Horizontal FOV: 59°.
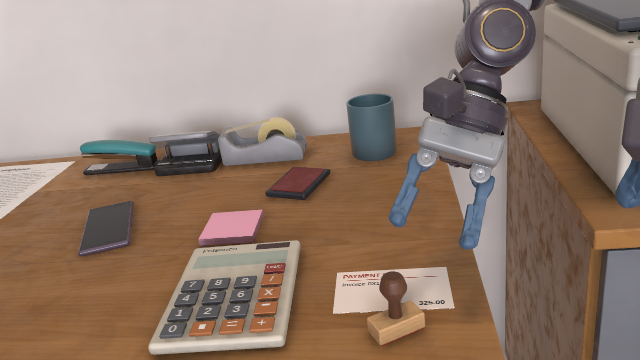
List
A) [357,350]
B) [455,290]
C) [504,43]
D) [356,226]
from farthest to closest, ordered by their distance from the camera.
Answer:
[356,226] > [455,290] > [357,350] > [504,43]

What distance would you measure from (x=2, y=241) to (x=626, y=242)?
0.861m

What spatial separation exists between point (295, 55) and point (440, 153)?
63.7 cm

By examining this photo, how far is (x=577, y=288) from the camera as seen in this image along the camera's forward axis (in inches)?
29.56

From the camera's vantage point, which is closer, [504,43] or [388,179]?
[504,43]

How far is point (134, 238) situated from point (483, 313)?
0.499 m

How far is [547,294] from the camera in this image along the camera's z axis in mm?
910

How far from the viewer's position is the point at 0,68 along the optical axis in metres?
1.171

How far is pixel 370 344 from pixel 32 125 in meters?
0.981

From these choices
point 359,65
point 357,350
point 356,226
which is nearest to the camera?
point 357,350

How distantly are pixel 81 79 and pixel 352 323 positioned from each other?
85.6 centimetres

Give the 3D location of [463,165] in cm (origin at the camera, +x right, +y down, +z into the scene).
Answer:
(13.9, -1.4, 55.2)

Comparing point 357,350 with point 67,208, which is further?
point 67,208

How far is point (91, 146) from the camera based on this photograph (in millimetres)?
1054

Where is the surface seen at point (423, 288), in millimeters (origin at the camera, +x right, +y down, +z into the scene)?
(114, 119, 625)

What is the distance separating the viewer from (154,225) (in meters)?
0.849

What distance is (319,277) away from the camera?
0.670 m

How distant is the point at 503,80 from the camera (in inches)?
42.94

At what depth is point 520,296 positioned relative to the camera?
1122 mm

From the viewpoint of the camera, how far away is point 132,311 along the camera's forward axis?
2.147 ft

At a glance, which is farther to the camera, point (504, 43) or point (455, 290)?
point (455, 290)

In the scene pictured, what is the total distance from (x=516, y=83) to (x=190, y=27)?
63.8 cm

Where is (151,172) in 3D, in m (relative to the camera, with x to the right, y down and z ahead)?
(-0.312, -0.014, 1.051)
